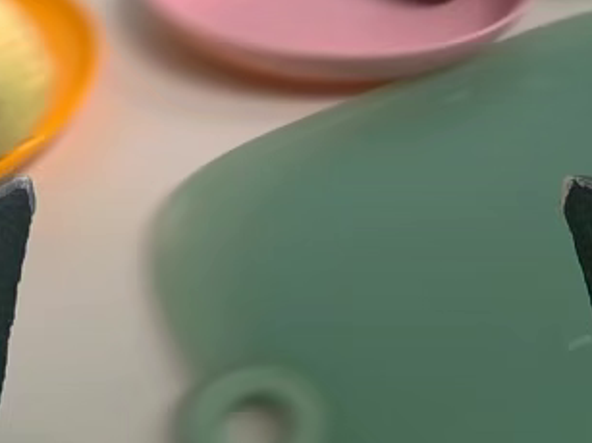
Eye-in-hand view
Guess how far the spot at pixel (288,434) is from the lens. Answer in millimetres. 198
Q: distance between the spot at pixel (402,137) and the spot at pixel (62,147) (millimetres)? 130
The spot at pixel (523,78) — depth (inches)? 12.9
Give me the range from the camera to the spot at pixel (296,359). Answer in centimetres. 21.5
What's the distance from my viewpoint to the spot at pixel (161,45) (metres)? 0.344
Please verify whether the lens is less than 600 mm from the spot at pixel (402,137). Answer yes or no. yes
